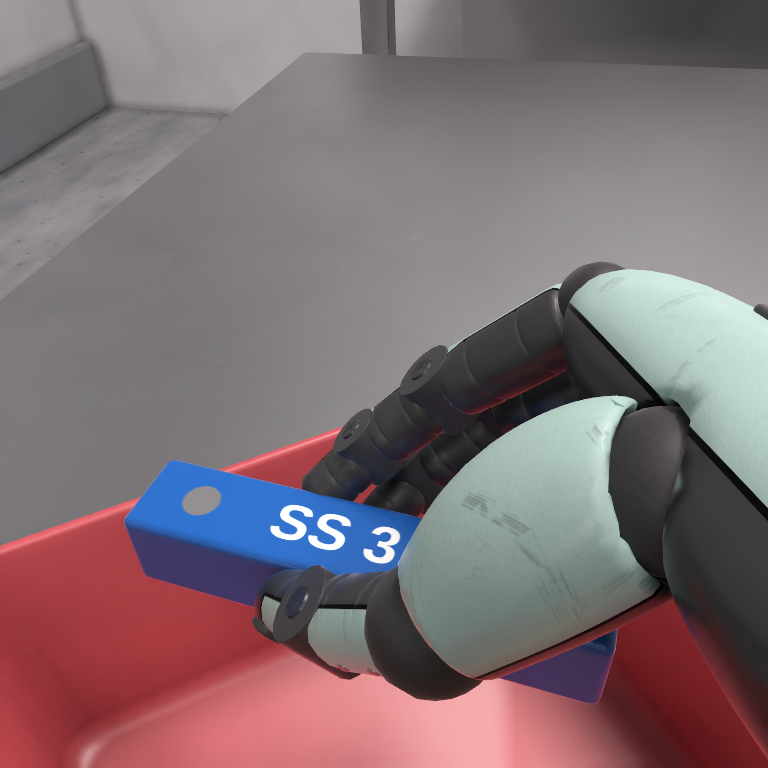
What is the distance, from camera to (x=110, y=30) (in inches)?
108.45

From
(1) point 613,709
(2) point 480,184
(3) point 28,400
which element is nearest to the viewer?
(1) point 613,709

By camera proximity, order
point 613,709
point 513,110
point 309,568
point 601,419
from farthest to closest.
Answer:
point 513,110
point 613,709
point 309,568
point 601,419

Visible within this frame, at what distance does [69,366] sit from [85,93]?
280.2 cm

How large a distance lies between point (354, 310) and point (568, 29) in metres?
1.546

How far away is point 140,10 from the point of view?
2.675 meters

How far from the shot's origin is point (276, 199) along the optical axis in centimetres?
56.6

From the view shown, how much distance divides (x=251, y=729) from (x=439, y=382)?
0.538ft

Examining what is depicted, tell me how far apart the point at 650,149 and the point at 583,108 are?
0.360 feet

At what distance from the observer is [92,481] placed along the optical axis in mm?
340

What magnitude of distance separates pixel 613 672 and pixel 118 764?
0.167 metres

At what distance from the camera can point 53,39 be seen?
266.5 centimetres

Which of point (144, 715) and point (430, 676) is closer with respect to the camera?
point (430, 676)

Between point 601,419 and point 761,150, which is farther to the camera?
point 761,150

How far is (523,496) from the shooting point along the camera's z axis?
0.080 meters

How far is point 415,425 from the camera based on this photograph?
0.146m

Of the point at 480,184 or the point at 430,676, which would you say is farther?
the point at 480,184

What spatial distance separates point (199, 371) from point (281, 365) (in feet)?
0.148

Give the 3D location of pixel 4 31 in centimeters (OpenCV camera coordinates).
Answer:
(-127.1, -118.1, 244.5)

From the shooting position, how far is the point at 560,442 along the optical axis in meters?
0.080

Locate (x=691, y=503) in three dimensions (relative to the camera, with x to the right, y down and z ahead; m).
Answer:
(0.029, 0.011, 0.068)

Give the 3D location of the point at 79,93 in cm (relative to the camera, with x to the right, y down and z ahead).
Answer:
(-115.3, -110.0, 276.5)

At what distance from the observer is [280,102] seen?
0.742 m
